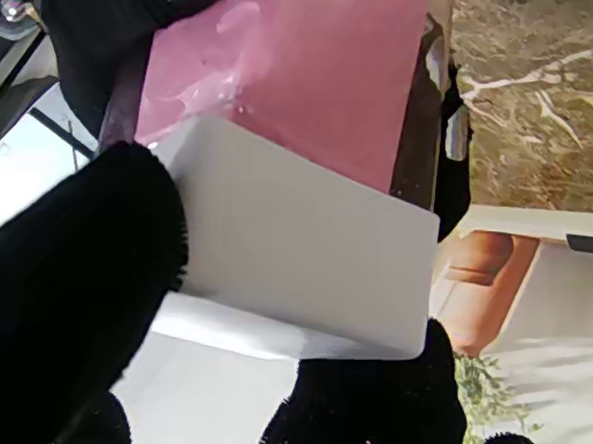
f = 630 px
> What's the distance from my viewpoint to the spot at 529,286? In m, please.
0.739
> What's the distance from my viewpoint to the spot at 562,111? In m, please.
0.517
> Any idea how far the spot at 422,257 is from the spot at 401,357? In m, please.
0.022
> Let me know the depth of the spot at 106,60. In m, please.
0.150
